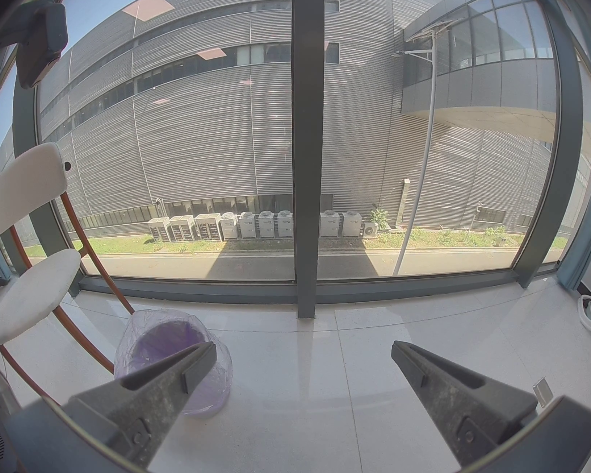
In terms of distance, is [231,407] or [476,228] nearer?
[231,407]

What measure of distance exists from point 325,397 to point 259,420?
191 mm

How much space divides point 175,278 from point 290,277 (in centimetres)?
55.4

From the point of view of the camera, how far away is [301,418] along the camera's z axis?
36.0cm

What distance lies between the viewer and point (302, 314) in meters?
0.663

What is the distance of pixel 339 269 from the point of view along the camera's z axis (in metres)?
0.755

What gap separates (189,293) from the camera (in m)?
0.735

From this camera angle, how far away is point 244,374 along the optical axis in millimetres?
477

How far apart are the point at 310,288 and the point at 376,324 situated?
0.287 metres

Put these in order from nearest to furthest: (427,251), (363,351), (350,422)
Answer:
(350,422) < (363,351) < (427,251)

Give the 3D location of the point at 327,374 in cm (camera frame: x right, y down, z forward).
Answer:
(9.1, 40.6, 46.8)

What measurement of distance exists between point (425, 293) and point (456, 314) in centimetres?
16.9

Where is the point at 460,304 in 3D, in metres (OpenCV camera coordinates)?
(0.736, 0.287, 0.626)

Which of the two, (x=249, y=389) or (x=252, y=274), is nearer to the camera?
(x=249, y=389)

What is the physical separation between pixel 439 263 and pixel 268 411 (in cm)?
91.5

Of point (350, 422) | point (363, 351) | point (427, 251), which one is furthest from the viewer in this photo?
point (427, 251)

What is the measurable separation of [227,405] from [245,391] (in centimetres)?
6.6

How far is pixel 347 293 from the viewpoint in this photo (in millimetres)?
723

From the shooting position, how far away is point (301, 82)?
1.191ft

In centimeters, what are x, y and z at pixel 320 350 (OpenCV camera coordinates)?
(7.9, 36.7, 54.0)

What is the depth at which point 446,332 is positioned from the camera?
1.715ft

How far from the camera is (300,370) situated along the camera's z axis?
48.7 cm

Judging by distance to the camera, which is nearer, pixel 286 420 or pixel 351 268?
pixel 286 420
